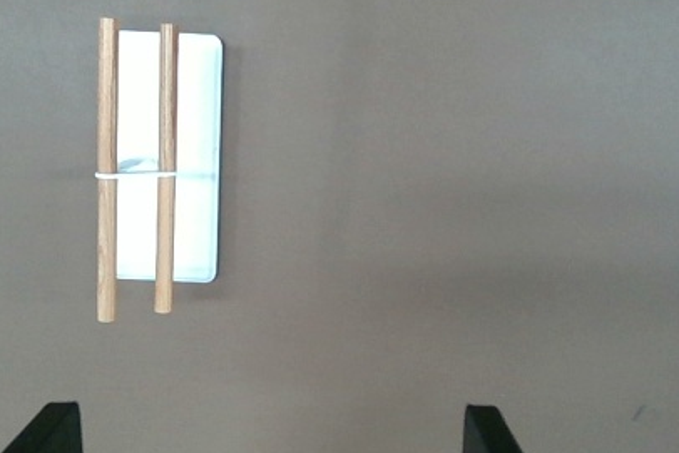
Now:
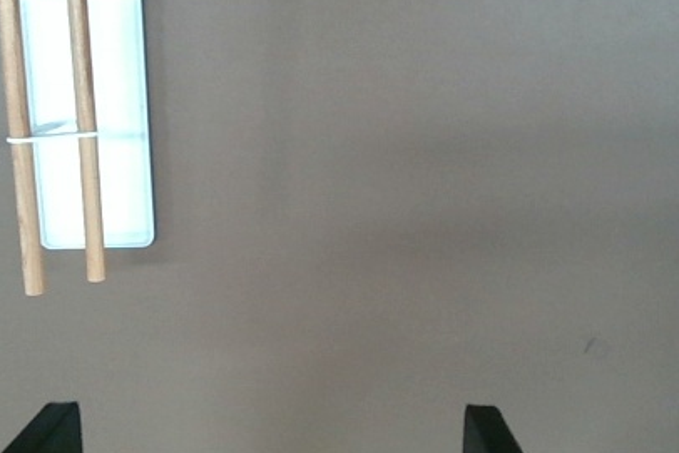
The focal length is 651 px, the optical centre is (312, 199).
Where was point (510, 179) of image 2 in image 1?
[566, 240]
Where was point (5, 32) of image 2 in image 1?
[104, 77]
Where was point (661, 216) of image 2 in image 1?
out of view
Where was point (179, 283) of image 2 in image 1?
[237, 319]
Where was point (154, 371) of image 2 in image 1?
[206, 404]
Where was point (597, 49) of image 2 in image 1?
[659, 118]
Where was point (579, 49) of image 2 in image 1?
[640, 117]
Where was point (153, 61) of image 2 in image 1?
[228, 107]
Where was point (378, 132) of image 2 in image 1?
[438, 187]
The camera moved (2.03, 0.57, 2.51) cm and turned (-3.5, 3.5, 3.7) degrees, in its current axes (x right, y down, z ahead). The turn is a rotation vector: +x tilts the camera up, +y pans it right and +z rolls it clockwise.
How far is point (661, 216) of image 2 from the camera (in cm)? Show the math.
Same point in image 1: out of view, so can't triangulate
Estimated depth ≈ 66.4 cm
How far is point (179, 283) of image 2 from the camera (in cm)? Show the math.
Same point in image 1: (237, 319)
Lens distortion: small
With the camera's turn undone = (237, 319) rotated by (3.5, -3.5, -3.7) degrees = (204, 285)
Disparity in x = 204 − 179 = 25 px
Pixels from centre = 204 − 312 = -108 px
Depth = (focal length × move right − pixels from centre × move ahead) ÷ disparity = (651 × 2.03 − (-108) × 2.51) ÷ 25 = (1321.53 − (-271.08)) ÷ 25 = 1592.61 ÷ 25 = 63.7 cm
